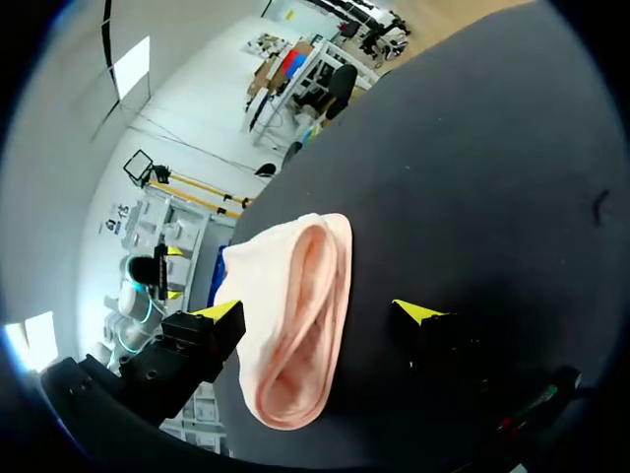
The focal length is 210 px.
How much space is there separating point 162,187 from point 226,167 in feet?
2.781

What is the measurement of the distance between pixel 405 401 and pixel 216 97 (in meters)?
3.324

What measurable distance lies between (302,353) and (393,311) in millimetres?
73

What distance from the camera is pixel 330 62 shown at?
1.188 metres

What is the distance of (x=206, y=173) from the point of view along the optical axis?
2.076 metres

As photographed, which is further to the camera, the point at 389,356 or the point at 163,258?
the point at 163,258

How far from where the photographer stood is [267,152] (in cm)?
249.2

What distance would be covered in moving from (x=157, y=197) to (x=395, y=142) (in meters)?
2.215

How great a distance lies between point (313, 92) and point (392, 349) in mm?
3112

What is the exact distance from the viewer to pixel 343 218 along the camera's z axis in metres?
0.169

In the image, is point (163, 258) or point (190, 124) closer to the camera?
point (163, 258)

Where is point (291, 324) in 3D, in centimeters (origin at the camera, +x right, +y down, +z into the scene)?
(-1.8, 5.8, 12.2)

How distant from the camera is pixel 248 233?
1.712 ft

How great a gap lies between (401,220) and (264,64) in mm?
3438

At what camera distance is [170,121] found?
185.4 cm

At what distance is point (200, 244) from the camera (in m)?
1.794

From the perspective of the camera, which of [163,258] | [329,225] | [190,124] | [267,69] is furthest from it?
[267,69]

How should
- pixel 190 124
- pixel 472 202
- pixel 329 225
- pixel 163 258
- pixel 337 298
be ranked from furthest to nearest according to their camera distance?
pixel 190 124 → pixel 163 258 → pixel 329 225 → pixel 337 298 → pixel 472 202

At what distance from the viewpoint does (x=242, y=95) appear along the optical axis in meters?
2.422

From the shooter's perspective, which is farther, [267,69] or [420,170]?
[267,69]

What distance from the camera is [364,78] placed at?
152.0 centimetres

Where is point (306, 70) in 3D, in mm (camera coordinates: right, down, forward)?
(-103, -1274, 1253)

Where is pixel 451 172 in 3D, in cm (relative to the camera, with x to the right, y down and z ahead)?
(7.3, -3.4, 9.5)
